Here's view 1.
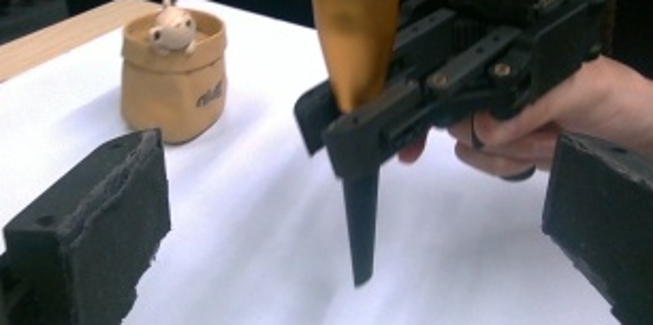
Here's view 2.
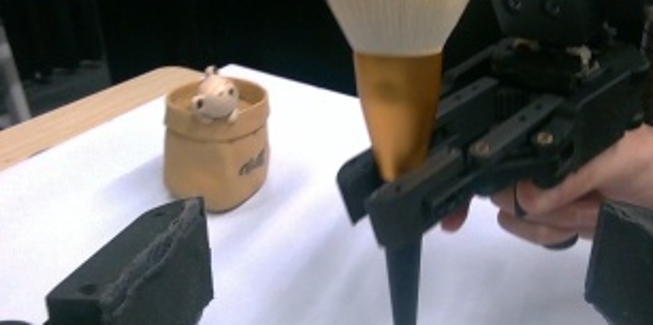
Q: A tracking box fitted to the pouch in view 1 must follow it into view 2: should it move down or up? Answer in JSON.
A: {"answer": "down"}
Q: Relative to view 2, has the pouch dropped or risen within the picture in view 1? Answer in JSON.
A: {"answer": "risen"}
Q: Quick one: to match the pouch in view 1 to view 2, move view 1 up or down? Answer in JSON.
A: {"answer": "down"}
